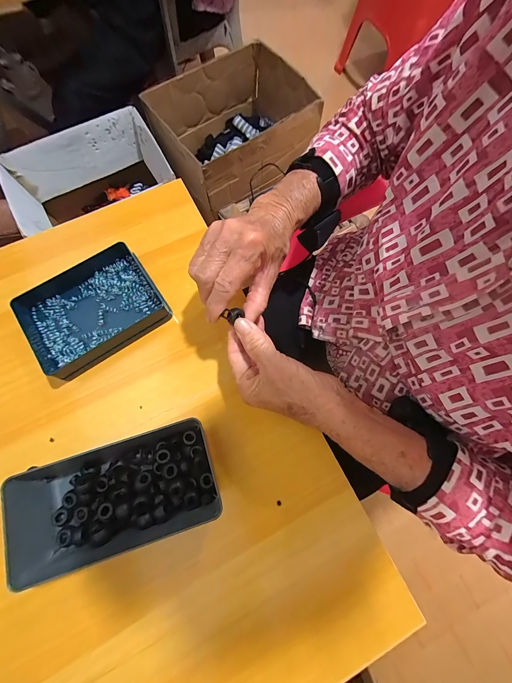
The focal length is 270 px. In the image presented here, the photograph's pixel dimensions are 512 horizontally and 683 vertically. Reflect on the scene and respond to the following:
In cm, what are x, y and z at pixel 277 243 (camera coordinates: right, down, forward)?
(2.1, -9.2, 25.5)

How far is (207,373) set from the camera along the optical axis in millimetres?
321

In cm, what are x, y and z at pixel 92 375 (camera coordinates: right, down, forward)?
(-19.3, 4.0, 31.9)

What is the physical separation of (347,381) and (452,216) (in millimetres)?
213

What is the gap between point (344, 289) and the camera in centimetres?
36.0

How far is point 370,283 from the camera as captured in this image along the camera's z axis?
0.31 m

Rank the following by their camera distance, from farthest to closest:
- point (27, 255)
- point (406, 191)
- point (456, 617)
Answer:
point (456, 617) → point (27, 255) → point (406, 191)

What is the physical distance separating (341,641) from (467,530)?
0.523 ft

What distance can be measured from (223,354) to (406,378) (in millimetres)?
203

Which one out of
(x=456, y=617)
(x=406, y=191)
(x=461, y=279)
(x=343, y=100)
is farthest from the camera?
(x=343, y=100)

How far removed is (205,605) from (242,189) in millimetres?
897

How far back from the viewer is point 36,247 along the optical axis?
1.175 ft

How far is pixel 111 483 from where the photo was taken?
0.892 ft

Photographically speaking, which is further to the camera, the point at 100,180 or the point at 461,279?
the point at 100,180

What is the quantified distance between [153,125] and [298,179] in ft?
2.63

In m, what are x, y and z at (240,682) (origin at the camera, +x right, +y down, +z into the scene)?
(-0.014, 0.310, 0.246)

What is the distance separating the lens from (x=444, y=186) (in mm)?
218

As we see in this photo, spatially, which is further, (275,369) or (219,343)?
(219,343)

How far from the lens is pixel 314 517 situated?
28.3 centimetres

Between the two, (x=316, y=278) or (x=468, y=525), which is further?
(x=316, y=278)

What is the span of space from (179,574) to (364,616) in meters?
0.18

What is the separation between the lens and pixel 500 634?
0.67 m

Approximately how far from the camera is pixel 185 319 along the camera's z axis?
13.31 inches
